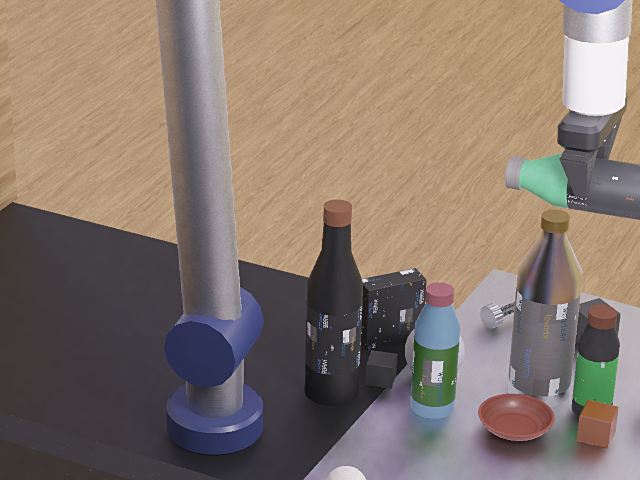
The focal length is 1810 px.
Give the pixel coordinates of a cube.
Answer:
(597, 423)

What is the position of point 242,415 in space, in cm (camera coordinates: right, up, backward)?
(-8.1, -18.4, -189.4)

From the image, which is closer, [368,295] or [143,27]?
[368,295]

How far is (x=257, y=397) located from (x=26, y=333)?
0.326 m

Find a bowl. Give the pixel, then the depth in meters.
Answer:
(516, 416), 1.959 meters

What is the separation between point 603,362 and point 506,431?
12.7cm

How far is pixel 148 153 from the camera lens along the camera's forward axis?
15.164ft

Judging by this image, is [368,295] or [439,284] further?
[368,295]

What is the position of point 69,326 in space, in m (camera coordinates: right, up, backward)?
(-0.292, -0.101, -2.108)

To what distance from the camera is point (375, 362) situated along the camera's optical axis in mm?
2000

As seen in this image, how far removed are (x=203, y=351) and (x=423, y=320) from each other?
243mm

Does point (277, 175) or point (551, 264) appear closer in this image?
point (551, 264)

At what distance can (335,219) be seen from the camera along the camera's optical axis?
6.176 feet

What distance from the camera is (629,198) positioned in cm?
162.1

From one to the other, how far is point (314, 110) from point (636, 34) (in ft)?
3.712

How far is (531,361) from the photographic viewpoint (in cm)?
195.8

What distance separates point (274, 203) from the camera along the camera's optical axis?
14.427 feet

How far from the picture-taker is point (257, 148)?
4663 mm

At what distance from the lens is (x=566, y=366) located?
1.968 m
